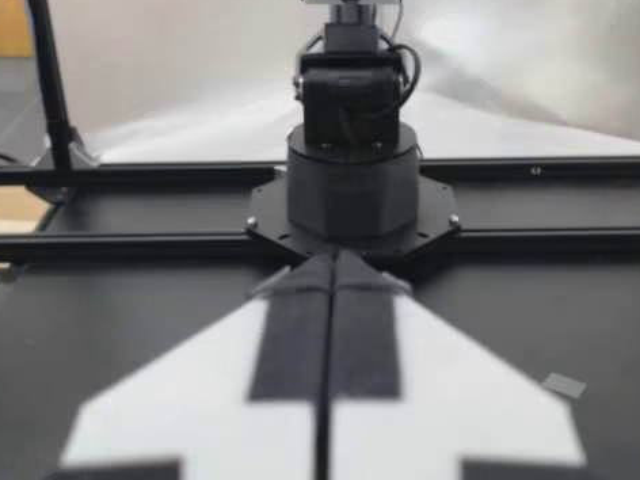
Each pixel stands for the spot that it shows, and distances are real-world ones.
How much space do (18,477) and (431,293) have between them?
14.15 inches

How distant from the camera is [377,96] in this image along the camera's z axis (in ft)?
2.372

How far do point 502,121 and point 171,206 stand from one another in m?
0.449

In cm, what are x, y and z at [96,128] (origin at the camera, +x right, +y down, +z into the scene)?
(-26.9, -13.5, 105.2)

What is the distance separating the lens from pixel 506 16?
3.408 feet

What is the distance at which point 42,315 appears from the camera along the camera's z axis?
716 millimetres

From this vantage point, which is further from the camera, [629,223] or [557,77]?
[557,77]

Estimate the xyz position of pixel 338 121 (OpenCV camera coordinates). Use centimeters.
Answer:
(1.6, -10.1, 74.6)

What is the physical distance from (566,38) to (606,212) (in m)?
0.264

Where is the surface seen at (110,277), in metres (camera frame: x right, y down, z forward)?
(-0.186, 0.033, 0.769)

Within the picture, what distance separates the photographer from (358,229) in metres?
0.771

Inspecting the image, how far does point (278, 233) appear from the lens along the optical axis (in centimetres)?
78.6

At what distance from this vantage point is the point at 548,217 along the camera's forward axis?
2.848 ft

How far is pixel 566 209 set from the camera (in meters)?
0.883

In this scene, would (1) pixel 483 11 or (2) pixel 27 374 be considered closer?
(2) pixel 27 374

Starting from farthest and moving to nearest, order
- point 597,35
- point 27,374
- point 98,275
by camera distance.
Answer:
point 597,35 → point 98,275 → point 27,374

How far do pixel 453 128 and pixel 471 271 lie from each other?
36.2 cm

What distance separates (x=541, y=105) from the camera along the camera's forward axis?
1.080 meters

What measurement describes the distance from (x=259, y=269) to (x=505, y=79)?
0.468 metres

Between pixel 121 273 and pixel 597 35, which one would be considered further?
pixel 597 35

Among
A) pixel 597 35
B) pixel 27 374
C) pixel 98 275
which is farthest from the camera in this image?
pixel 597 35

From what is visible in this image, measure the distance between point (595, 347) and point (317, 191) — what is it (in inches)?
10.60

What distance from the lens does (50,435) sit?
22.71 inches
